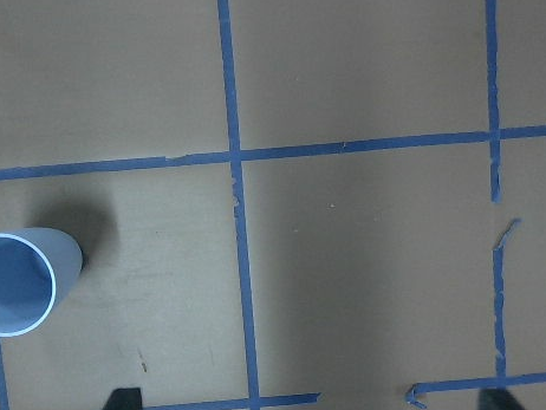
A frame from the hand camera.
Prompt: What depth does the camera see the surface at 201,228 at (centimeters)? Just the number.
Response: 50.5

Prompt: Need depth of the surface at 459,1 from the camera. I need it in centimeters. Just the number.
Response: 49.2

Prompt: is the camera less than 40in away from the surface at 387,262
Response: Yes.

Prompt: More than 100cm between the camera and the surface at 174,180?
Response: No.

